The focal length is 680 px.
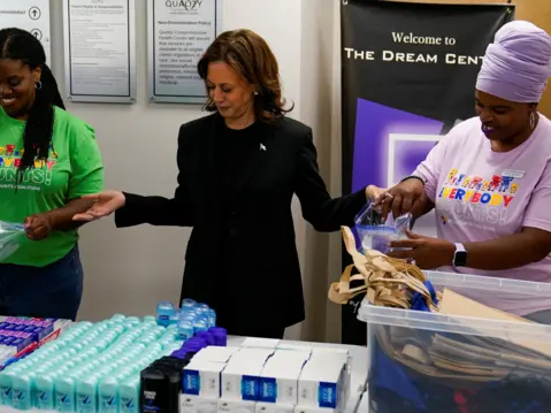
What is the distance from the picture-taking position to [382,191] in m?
2.11

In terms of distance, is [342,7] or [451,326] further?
[342,7]

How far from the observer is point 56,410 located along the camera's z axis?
1.56 metres

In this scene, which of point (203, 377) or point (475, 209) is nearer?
point (203, 377)

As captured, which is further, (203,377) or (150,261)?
(150,261)

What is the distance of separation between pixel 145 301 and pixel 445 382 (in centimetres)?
216

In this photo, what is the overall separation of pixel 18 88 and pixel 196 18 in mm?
962

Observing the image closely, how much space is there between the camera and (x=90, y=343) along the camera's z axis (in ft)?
5.76

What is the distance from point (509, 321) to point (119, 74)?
2259 mm

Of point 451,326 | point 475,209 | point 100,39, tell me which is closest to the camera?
point 451,326

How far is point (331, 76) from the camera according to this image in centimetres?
352

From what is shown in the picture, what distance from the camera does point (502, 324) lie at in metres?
1.34

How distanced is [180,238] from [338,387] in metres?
1.85

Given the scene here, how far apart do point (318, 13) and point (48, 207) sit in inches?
64.0

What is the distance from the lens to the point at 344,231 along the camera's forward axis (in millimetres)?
1672

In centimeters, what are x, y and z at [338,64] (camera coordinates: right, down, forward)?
(33, -73, 352)

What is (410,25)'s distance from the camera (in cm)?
309

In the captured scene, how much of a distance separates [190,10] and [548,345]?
7.20ft

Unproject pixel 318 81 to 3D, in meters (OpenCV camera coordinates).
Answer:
(0.21, -0.61, 3.29)

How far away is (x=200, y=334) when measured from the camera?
1823mm

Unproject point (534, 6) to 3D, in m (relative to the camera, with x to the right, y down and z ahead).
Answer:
(1.24, -0.96, 3.28)

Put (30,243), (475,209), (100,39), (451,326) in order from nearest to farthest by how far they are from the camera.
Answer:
(451,326), (475,209), (30,243), (100,39)

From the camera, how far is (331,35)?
11.5ft
